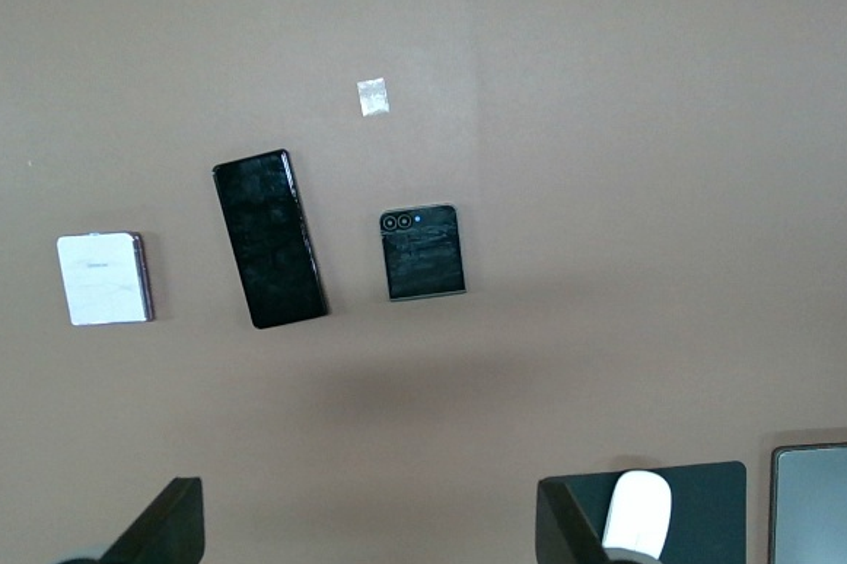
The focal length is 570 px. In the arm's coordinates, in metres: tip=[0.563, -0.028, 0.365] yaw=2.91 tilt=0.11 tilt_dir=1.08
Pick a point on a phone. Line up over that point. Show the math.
Phone: at (258, 190)
Spot straight below the gripper: (407, 269)
Offset right in the picture ≈ -0.134 m
Offset up in the picture ≈ 0.075 m
Picture right, in the arm's axes = (cos(yaw), sin(yaw)) = (cos(2.91), sin(2.91)) = (-0.973, 0.230)
Picture up, in the arm's axes = (-sin(yaw), cos(yaw)) = (-0.230, -0.973)
Move = offset right × picture right + offset up × picture up = -0.134 × (-0.973, 0.230) + 0.075 × (-0.230, -0.973) = (0.113, -0.104) m
Goal = tip + move = (0.563, -0.028) + (0.113, -0.104) = (0.676, -0.132) m
Length of the move = √(0.113² + (-0.104)²) = 0.154 m
Lined up already (within 0.02 m)? 0.154 ≥ 0.02, so no
